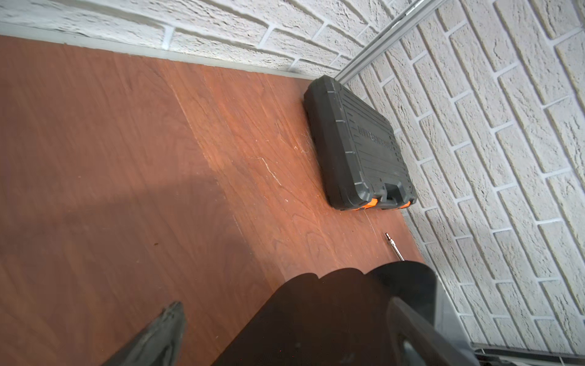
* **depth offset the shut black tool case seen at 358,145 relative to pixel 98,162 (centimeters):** 23.9
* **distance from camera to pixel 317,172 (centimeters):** 42.9
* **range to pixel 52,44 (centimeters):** 19.7
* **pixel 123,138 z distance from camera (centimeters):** 21.1
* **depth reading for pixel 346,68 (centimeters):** 69.6
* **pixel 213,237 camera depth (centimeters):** 23.7
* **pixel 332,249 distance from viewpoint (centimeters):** 37.9
